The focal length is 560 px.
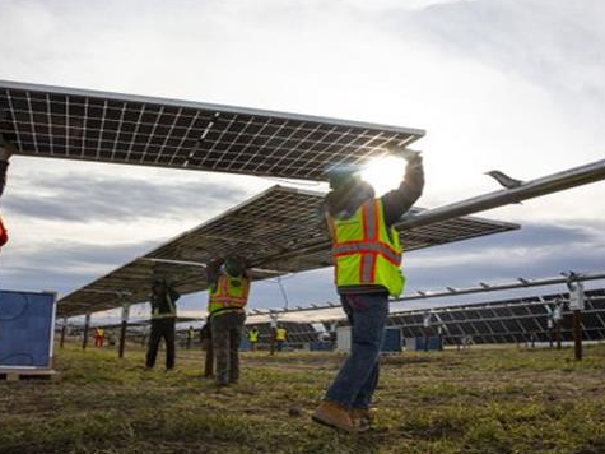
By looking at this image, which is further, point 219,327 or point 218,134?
point 219,327

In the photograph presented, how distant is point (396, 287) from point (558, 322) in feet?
67.7

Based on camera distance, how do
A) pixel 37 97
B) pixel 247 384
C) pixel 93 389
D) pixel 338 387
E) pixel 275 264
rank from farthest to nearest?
pixel 275 264 > pixel 247 384 > pixel 93 389 > pixel 37 97 > pixel 338 387

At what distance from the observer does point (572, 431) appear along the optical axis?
157 inches

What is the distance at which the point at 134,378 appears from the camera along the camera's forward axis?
10.1 meters

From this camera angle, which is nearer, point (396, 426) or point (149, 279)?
point (396, 426)

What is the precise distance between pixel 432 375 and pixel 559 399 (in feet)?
18.4

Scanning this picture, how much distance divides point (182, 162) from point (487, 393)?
4976mm

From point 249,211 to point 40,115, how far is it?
390cm

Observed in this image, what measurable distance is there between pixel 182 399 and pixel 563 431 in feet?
13.8

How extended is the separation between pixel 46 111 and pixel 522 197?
200 inches

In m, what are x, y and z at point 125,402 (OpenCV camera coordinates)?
(-1.95, 1.93, 6.13)

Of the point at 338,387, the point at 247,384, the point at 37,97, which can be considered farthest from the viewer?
the point at 247,384

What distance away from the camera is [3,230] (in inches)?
196

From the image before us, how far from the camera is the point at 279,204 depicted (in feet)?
29.6

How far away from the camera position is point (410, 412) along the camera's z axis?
5.20 metres

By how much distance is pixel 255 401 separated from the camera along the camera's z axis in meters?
6.60

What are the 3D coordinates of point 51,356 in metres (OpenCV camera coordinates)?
(-4.41, 2.27, 9.71)

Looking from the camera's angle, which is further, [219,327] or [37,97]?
[219,327]

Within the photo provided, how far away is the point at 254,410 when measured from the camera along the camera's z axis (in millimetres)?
5706

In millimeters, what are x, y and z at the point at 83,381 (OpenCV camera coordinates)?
(-3596, 2538, 9093)

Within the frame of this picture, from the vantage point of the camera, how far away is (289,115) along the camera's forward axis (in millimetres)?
6601

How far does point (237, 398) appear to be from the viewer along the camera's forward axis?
694cm
